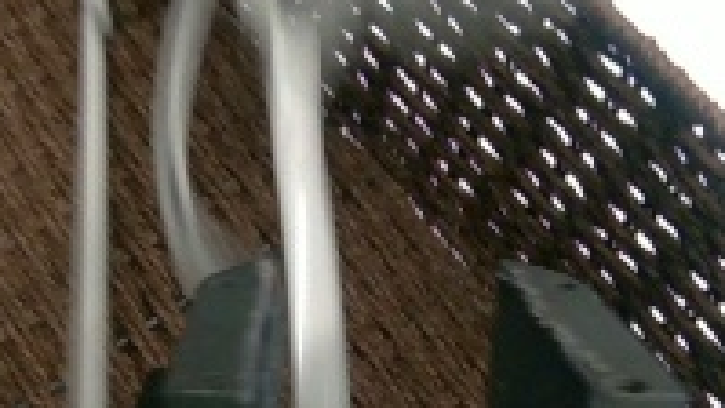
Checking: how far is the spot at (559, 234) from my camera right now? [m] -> Maybe 0.236 m.
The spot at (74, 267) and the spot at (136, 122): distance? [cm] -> Roughly 6.0 cm in a straight line.
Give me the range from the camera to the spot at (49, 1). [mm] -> 296 mm, roughly.
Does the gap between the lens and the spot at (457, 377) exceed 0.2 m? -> yes
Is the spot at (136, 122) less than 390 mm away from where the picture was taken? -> yes
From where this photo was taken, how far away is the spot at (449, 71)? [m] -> It's about 0.243 m away.
